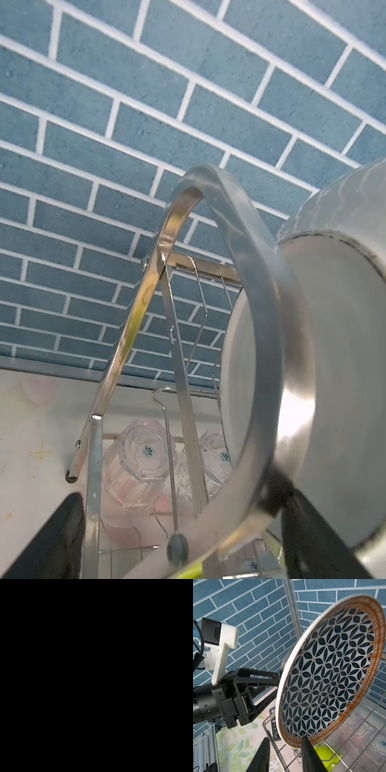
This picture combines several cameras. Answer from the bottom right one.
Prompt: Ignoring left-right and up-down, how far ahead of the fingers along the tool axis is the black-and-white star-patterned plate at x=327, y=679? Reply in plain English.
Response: 4.1 in ahead.

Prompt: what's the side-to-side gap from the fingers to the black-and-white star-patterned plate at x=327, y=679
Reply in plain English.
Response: Around 3.0 in right.

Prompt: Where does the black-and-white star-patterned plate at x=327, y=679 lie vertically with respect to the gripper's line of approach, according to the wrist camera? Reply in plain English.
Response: Offset is 0.2 in up.

